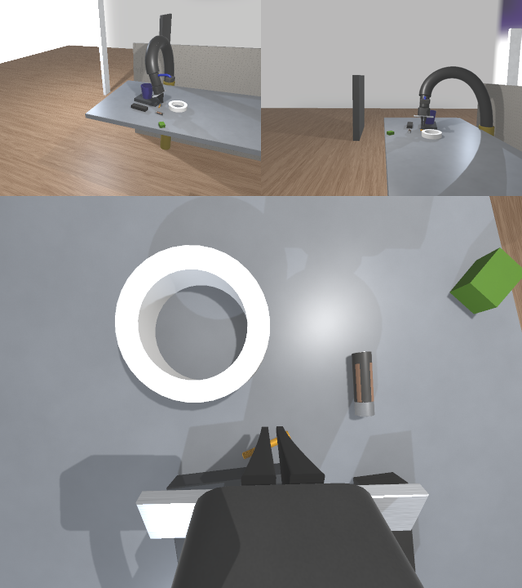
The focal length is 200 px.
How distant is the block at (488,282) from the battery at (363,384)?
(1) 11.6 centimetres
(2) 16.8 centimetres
(1)

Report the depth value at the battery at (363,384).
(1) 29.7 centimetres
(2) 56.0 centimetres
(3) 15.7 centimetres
(3)

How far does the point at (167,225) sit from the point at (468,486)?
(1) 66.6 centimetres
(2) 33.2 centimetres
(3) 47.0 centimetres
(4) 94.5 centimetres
(2)

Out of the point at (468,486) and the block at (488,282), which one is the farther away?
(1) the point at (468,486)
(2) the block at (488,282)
(1)

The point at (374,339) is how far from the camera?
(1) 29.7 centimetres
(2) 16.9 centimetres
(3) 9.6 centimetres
(2)

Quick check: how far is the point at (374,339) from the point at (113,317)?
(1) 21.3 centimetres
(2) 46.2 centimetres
(1)

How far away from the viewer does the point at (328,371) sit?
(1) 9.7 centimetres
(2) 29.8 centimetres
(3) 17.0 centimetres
(3)

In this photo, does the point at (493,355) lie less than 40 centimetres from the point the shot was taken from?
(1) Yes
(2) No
(1)

